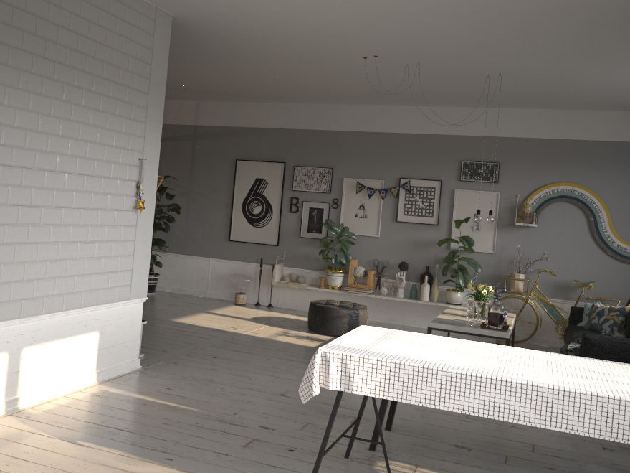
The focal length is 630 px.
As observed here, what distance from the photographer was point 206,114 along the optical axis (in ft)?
32.0

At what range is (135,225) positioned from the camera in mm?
5150

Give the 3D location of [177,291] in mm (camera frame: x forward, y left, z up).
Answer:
(9917, 2138, -841)

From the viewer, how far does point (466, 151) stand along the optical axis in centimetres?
843

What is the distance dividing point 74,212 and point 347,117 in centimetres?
525

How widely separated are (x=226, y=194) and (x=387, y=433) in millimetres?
5949

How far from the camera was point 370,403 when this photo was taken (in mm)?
4980

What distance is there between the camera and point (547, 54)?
5531 mm

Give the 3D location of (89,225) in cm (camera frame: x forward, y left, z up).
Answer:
(462, 164, 8)

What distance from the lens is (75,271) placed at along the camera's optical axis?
452 cm

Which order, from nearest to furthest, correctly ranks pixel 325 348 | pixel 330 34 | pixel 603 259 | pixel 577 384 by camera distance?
pixel 577 384 → pixel 325 348 → pixel 330 34 → pixel 603 259

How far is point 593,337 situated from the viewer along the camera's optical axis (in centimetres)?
545

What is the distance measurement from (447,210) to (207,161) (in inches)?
147

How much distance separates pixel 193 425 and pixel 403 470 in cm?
136

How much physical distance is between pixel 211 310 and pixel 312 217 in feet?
6.32

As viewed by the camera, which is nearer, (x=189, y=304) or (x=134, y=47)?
(x=134, y=47)

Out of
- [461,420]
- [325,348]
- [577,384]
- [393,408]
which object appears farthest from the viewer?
[461,420]

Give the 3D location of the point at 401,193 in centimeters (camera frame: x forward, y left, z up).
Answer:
(870, -119, 59)

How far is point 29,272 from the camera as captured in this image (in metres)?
4.11

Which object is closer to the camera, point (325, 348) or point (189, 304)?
point (325, 348)

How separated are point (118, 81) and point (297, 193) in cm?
471

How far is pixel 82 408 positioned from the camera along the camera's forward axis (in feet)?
14.1

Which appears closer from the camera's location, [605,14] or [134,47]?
[605,14]
